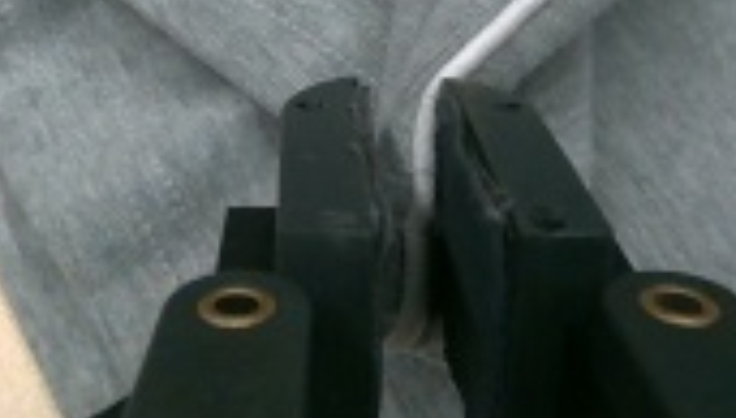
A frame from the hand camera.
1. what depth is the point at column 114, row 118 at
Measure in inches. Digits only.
4.3
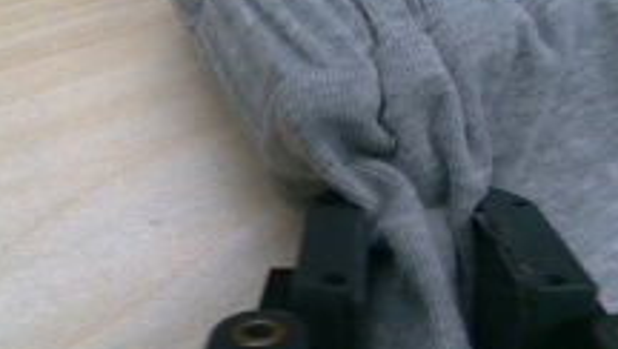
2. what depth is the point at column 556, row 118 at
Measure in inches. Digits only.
4.3
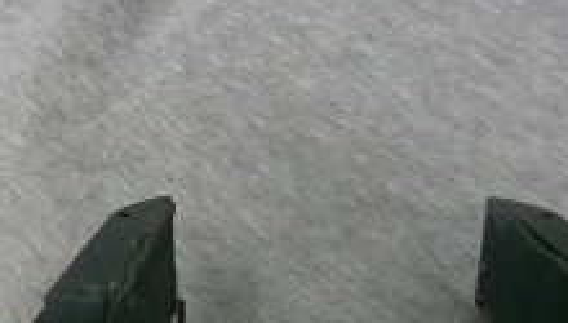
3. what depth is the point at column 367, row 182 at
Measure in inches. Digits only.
4.9
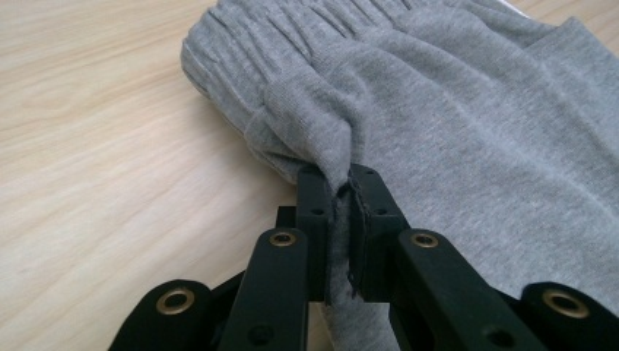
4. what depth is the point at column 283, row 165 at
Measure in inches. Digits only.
4.4
